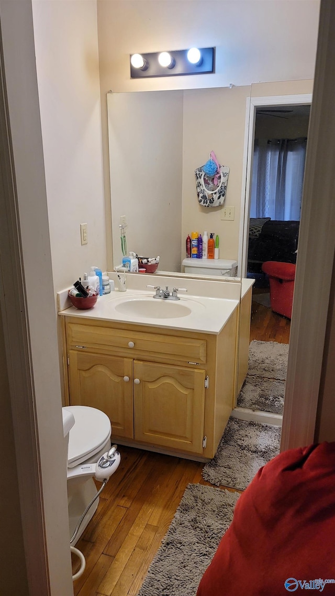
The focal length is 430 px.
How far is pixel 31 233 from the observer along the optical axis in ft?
3.29

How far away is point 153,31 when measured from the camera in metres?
2.27

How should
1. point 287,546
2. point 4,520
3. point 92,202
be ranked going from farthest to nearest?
point 92,202 → point 4,520 → point 287,546

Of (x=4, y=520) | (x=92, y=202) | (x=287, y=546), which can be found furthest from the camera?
(x=92, y=202)

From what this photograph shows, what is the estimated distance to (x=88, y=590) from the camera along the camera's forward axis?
1564 millimetres

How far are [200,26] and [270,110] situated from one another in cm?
55

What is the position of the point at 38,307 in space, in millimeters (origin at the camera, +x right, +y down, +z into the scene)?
(-313, 23, 1057)

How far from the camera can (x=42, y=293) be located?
1068 millimetres

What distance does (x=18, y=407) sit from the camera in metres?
1.08

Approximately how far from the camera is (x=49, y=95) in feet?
6.65

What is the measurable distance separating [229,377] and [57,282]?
105 cm

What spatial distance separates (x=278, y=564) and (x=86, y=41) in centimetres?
245

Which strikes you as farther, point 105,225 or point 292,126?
point 105,225

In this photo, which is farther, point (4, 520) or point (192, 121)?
point (192, 121)

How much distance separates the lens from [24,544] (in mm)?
1186

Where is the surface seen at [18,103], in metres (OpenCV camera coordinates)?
(-0.32, -0.41, 0.92)

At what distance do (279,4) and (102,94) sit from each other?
1008mm

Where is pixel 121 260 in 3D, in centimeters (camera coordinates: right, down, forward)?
(-28, -23, 264)

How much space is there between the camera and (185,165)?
2.40 m

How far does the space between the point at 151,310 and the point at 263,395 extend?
2.85ft

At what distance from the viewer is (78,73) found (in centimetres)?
223

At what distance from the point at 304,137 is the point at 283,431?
1.68 m
